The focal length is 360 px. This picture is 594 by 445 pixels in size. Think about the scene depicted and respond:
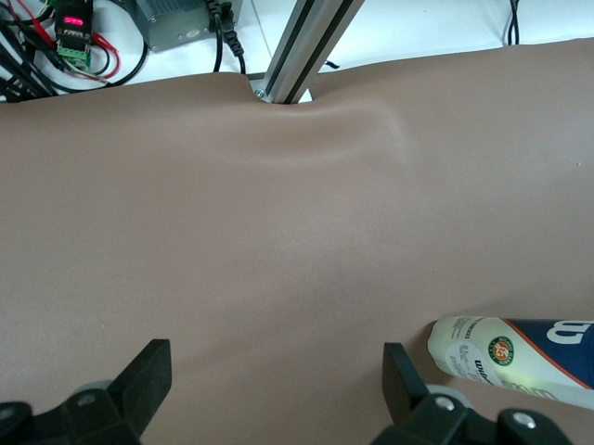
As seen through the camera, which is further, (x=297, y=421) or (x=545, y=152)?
(x=545, y=152)

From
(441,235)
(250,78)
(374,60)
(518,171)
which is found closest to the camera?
(250,78)

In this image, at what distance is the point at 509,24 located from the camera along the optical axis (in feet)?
2.210

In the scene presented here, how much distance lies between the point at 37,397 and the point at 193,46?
1.358ft

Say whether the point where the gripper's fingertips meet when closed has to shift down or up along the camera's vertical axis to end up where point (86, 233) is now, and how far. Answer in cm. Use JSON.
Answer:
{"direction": "up", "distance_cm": 5.6}

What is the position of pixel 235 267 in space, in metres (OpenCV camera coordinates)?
(-0.072, 0.046, 0.403)

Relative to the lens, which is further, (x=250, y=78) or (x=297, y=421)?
(x=250, y=78)

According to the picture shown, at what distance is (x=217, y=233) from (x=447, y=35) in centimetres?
52.5

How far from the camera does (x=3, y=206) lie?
1.118 feet

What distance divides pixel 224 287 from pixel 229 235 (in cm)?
5.8

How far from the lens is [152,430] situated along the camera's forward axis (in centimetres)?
34.4

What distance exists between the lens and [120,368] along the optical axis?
13.63 inches

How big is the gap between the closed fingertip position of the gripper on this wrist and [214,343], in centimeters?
23.7

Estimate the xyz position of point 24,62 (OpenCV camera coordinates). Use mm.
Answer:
(-287, -171, 372)

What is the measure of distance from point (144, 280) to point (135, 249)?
0.033 m

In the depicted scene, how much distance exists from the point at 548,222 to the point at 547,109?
0.712 ft

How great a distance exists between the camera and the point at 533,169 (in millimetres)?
603

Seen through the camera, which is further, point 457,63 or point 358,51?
point 457,63

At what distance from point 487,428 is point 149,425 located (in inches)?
13.47

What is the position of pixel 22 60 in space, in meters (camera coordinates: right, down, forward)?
(-0.289, -0.173, 0.372)

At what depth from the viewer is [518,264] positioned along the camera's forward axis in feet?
1.796

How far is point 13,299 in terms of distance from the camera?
329mm

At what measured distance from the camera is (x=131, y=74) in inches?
16.33

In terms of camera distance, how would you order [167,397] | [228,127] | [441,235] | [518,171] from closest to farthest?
[167,397] → [228,127] → [441,235] → [518,171]

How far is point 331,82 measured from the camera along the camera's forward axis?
496mm

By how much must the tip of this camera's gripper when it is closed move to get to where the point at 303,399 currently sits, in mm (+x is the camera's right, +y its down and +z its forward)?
(15, 130, 234)

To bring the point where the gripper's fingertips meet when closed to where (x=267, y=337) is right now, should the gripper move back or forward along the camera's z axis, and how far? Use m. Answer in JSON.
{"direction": "forward", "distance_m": 0.235}
